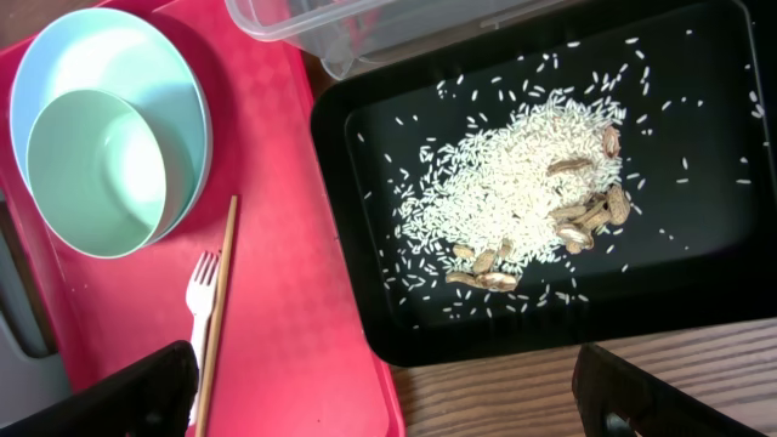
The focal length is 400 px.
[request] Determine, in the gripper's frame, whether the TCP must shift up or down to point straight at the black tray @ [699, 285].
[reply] It's down.
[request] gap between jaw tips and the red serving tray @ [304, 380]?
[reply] Close to 25.0 centimeters.
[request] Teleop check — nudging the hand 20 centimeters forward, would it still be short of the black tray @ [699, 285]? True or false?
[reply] False
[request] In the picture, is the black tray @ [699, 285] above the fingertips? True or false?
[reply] True.
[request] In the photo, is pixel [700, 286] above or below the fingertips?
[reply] In the photo, pixel [700, 286] is above the fingertips.
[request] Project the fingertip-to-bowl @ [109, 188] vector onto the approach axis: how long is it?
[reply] About 23.1 centimeters.
